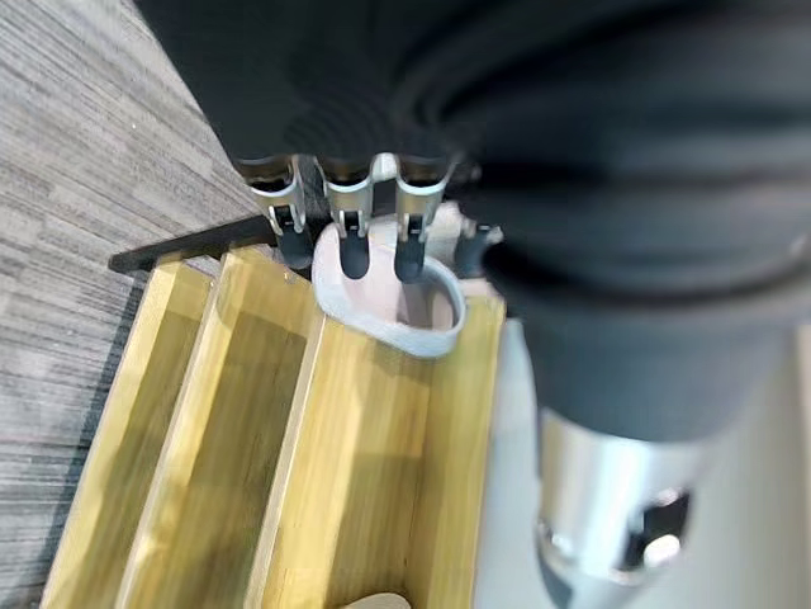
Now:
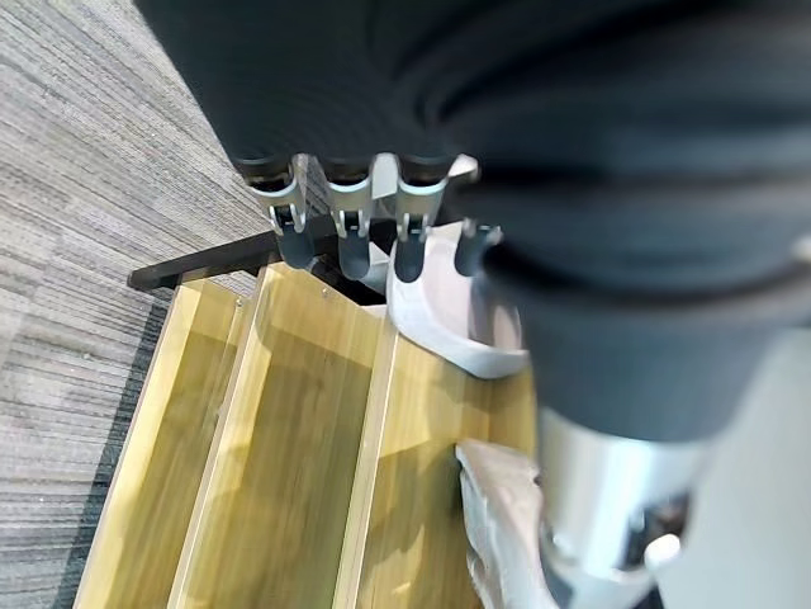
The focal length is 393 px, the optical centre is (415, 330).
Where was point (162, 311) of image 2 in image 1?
[140, 292]
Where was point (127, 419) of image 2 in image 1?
[106, 390]
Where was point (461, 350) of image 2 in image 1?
[392, 332]
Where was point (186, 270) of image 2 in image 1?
[162, 254]
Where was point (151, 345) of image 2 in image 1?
[130, 323]
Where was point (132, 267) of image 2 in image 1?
[112, 250]
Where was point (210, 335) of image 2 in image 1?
[185, 315]
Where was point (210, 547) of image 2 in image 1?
[172, 500]
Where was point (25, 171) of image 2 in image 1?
[12, 162]
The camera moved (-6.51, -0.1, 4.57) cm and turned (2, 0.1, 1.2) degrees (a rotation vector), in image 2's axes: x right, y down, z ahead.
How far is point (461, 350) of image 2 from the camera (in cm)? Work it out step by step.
In image 1: (392, 332)
Lens distortion: small
With the camera's turn undone = (392, 332) rotated by (-2, -0.1, -1.2) degrees = (391, 346)
Parallax in x = 391 - 461 = -70 px
Pixels from centre = 391 - 415 = -24 px
Depth = (focal length × move right - pixels from centre × move ahead) / parallax = (393 × (-6.51) - (-24) × 4.57) / (-70) = (-2558.43 - (-109.68)) / (-70) = -2448.75 / (-70) = 35.0 cm
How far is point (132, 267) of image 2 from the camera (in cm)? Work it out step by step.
In image 1: (112, 250)
Lens distortion: small
With the camera's turn undone = (112, 250) rotated by (-2, -0.1, -1.2) degrees = (111, 270)
Parallax in x = 111 - 132 = -21 px
Pixels from centre = 111 - 415 = -304 px
Depth = (focal length × move right - pixels from centre × move ahead) / parallax = (393 × (-6.51) - (-304) × 4.57) / (-21) = (-2558.43 - (-1389.28)) / (-21) = -1169.15 / (-21) = 55.7 cm
